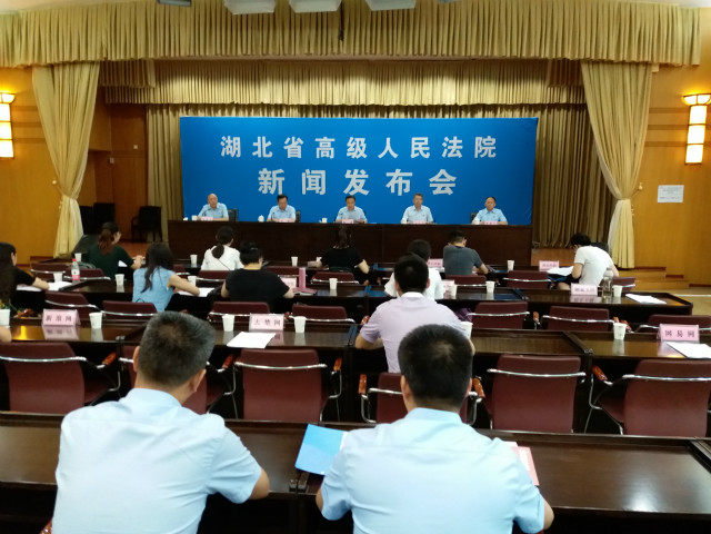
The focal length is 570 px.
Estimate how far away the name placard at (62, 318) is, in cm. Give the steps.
Endpoints: (41, 317), (79, 318)
Real size ≈ 24.7 cm
Size in the image = √((79 - 41)² + (318 - 317)²) = 38 px
Distance from the camera = focal length × real size / size in the image = 570 × 24.7 / 38 = 370.5 cm
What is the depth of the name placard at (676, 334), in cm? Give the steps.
Endpoints: (658, 333), (699, 333)
Real size ≈ 25.5 cm
Size in the image = 699 - 658 = 41 px
Distance from the camera = focal length × real size / size in the image = 570 × 25.5 / 41 = 354.5 cm
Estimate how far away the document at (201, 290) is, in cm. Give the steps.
Endpoints: (177, 292), (212, 292)
Real size ≈ 28.7 cm
Size in the image = 212 - 177 = 35 px
Distance from the camera = focal length × real size / size in the image = 570 × 28.7 / 35 = 467.4 cm
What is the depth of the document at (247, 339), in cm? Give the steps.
Endpoints: (226, 345), (275, 334)
Real size ≈ 28.2 cm
Size in the image = √((275 - 226)² + (345 - 334)²) = 50 px
Distance from the camera = focal length × real size / size in the image = 570 × 28.2 / 50 = 321.5 cm
